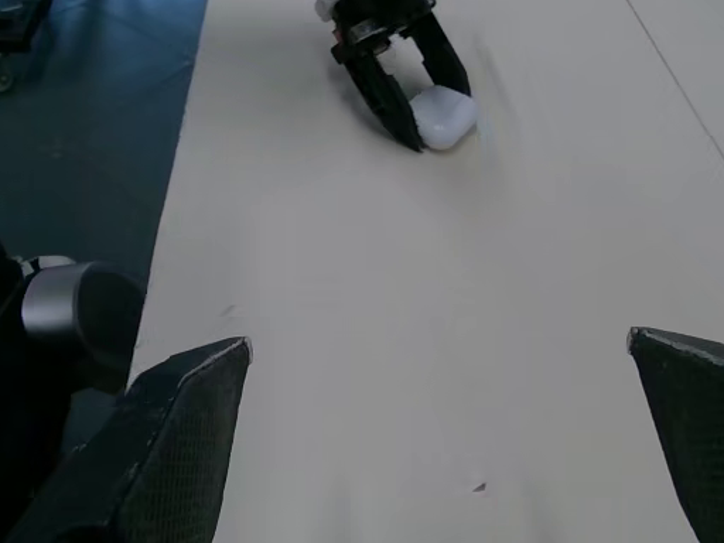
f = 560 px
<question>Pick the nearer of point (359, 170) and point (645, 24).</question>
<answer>point (359, 170)</answer>
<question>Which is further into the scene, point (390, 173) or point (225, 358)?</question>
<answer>point (390, 173)</answer>
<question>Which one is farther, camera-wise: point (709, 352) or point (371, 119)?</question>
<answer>point (371, 119)</answer>
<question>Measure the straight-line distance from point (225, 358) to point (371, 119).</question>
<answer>0.313 m</answer>
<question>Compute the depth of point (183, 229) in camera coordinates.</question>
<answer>0.317 m</answer>
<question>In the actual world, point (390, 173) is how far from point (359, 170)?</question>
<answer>0.020 m</answer>
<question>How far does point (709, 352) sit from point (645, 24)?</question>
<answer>0.507 m</answer>
